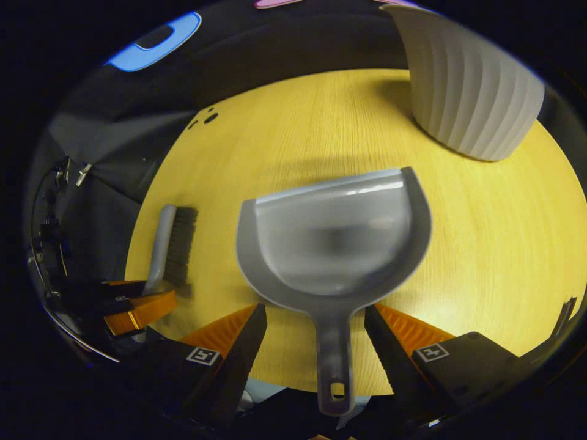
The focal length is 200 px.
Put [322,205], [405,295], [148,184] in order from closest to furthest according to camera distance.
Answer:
1. [405,295]
2. [322,205]
3. [148,184]

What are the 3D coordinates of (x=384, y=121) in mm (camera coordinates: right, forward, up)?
(140, 249, 180)

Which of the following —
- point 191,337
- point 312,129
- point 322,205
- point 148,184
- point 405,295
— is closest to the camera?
point 191,337

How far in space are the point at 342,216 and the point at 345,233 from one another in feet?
0.068

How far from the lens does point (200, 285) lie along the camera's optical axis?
250mm

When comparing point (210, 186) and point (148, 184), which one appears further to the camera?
point (148, 184)

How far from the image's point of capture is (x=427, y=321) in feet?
0.414

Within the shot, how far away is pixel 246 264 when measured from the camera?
0.600ft

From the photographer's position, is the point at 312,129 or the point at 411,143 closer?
the point at 411,143

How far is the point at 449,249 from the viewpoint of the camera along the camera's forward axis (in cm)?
14.7

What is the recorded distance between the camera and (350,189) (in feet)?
0.651

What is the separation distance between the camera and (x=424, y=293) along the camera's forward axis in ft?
0.462

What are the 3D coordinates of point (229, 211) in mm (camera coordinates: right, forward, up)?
(-96, 283, 14)

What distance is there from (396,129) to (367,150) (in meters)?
0.071

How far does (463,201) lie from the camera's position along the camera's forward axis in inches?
6.20

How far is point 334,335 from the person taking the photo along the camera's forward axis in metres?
0.113

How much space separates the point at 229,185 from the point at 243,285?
0.605 ft

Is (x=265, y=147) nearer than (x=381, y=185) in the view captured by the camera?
No

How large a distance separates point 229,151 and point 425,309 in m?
0.419

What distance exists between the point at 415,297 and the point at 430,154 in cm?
20.0

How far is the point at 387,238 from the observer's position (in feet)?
0.570

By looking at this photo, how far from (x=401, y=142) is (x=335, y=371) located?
0.301m

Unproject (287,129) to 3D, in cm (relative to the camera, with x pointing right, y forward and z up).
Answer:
(-1.5, 32.0, 18.6)
